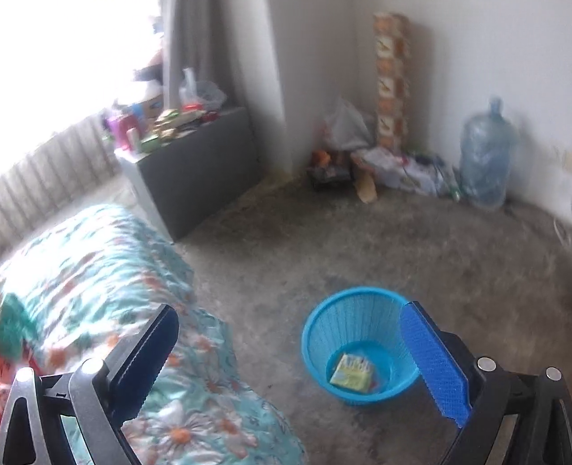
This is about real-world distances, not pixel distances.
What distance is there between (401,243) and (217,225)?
727 millimetres

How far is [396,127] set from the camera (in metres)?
1.14

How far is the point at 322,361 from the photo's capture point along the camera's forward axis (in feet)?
1.91

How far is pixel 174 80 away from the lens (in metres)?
1.07

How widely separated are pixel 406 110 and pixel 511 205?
678 mm

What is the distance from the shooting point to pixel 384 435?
1.539 feet

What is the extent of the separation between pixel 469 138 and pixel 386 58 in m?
0.48

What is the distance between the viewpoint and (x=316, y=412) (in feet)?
1.78

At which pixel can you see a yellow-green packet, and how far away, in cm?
(353, 370), 57.5 cm

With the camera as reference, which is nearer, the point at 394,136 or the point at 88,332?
the point at 88,332

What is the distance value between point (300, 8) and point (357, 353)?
4.289 feet

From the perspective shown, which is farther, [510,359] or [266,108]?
[266,108]

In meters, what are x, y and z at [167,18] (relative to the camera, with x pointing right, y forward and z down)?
(-0.536, 0.873, -0.957)

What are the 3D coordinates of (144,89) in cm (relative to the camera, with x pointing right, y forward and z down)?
(-75.3, 118.5, -75.6)

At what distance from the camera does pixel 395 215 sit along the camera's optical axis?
1.02 meters

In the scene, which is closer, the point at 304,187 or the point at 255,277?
the point at 255,277

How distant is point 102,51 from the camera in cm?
138.3

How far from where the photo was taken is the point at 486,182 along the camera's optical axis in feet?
2.97

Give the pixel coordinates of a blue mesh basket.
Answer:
(324, 332)
